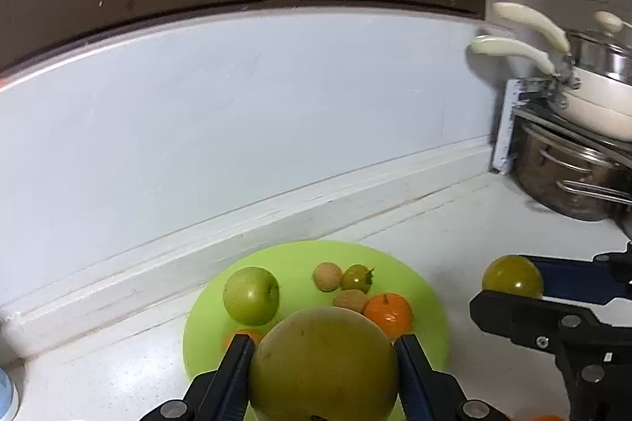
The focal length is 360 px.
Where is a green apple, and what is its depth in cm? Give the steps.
Pixel: (252, 291)
Edges: (251, 267), (251, 326)
Size in the image = 326 - 267 = 59 px
Physical size ≈ 5.0 cm
Depth = focal length * physical size / size in the image = 360 * 5.0 / 59 = 30.5 cm
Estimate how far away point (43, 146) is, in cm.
21.2
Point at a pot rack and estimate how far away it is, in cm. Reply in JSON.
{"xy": [525, 95], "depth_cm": 46.1}
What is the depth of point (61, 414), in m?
0.23
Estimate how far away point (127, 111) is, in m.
0.24
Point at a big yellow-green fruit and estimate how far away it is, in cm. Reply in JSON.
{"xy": [322, 379], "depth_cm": 9.2}
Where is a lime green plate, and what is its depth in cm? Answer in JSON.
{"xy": [291, 262], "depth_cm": 36.0}
